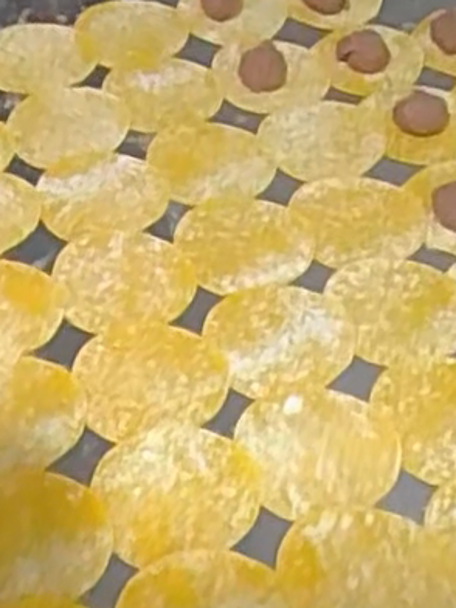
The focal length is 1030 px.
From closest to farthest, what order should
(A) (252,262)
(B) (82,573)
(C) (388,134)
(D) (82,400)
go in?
(B) (82,573), (D) (82,400), (A) (252,262), (C) (388,134)

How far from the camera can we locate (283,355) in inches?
24.02

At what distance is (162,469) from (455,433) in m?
0.162

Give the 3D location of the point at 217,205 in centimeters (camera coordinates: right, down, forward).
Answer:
(-0.7, -6.6, 68.1)

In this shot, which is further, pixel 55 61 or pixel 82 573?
pixel 55 61

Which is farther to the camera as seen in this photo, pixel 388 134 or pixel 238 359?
pixel 388 134

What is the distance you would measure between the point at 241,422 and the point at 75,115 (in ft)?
0.912

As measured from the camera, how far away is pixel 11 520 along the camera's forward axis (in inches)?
21.28

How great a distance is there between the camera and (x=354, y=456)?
0.573m

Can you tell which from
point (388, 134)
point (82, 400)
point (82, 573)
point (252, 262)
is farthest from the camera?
point (388, 134)

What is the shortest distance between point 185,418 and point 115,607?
109mm

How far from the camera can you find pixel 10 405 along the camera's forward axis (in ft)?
1.893

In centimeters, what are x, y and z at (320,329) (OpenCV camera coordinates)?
(5.5, 1.5, 62.2)

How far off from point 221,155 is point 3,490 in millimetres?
282

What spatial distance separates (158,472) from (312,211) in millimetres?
213

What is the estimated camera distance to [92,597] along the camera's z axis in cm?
51.7

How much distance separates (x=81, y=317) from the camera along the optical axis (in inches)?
24.41

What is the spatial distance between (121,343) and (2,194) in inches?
5.64

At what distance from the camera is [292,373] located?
1.982 feet

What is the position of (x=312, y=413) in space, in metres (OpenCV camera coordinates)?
(0.047, 0.061, 0.588)

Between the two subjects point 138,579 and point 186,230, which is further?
point 186,230

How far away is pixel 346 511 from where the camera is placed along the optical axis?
1.803ft

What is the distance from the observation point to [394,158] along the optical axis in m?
0.709
